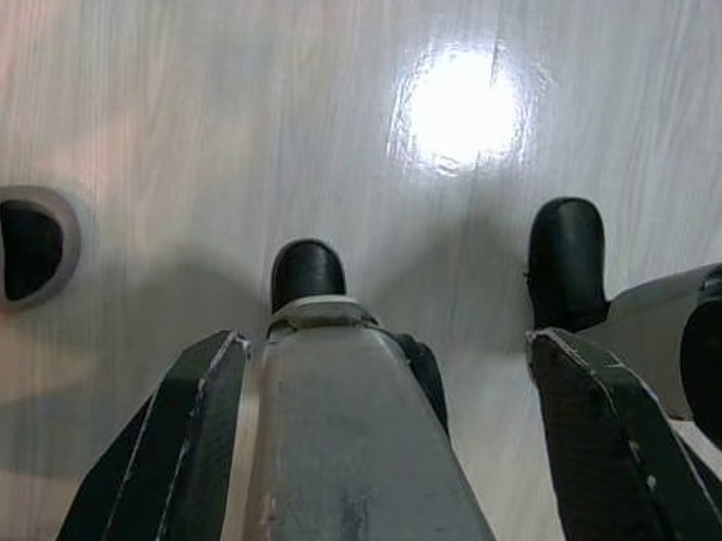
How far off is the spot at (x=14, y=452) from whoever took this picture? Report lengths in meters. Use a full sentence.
The spot at (x=14, y=452) lies at roughly 0.593 m from the camera.

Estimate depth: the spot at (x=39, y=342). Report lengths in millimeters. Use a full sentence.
The spot at (x=39, y=342) sits 582 mm from the camera.

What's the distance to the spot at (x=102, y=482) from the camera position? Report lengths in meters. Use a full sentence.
In camera coordinates, the spot at (x=102, y=482) has a depth of 0.076 m.

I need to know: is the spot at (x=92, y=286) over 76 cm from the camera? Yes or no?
No

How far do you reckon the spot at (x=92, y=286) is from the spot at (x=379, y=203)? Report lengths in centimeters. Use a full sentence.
distance from the spot at (x=92, y=286) to the spot at (x=379, y=203) is roughly 26.3 cm

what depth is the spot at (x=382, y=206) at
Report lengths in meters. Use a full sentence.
In this image, the depth of the spot at (x=382, y=206) is roughly 0.612 m.

